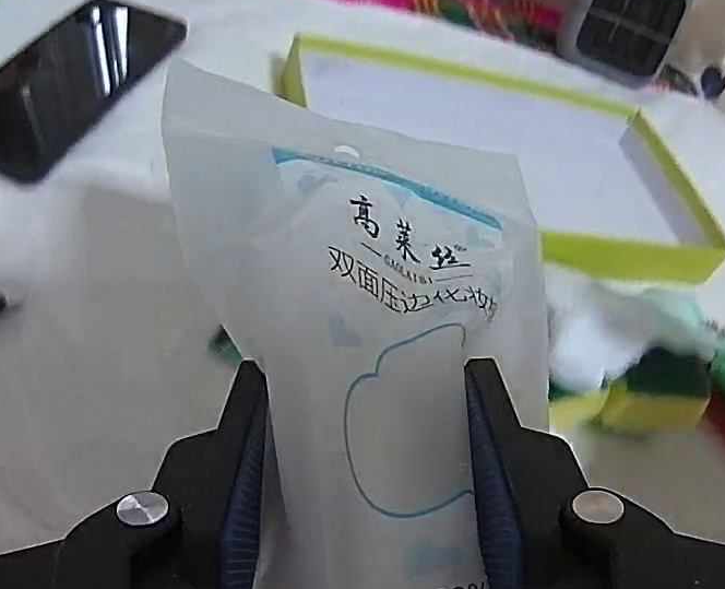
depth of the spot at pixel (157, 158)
Estimated at 33.3 cm.
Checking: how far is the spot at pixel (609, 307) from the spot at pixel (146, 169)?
Straight line: 23.4 cm.
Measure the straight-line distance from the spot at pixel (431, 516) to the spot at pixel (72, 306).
Straight line: 21.0 cm.
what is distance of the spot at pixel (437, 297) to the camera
I'd estimate 12.4 cm.
